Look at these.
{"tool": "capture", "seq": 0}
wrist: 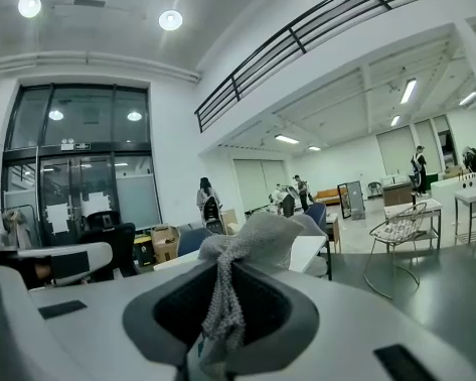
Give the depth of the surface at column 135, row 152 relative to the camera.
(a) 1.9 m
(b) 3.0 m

b

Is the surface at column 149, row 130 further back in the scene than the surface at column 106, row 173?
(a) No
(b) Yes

b

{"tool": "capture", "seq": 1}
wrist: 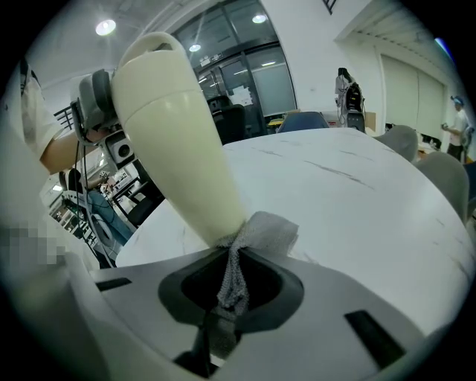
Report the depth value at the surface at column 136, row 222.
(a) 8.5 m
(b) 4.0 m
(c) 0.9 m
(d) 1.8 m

c

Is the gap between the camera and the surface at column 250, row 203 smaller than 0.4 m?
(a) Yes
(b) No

a

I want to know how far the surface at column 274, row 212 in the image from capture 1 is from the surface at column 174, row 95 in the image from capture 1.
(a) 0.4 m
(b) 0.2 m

b

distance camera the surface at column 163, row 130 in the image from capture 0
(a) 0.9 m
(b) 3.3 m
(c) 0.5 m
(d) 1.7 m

b

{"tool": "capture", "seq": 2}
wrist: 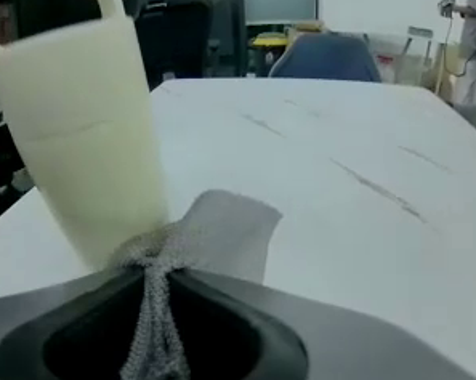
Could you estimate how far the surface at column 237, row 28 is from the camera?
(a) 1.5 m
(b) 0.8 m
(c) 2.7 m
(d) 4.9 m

c

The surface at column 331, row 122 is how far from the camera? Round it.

0.4 m.

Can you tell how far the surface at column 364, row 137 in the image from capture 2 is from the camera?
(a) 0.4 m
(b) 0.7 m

a

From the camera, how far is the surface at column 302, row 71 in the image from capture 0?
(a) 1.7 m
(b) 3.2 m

a

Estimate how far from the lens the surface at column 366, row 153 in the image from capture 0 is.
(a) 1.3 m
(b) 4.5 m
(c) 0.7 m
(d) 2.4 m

b

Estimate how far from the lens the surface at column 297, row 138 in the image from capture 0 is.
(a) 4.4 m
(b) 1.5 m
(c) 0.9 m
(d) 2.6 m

a

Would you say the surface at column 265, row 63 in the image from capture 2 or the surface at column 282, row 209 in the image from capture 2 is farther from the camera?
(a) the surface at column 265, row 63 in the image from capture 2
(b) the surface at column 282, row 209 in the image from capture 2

a

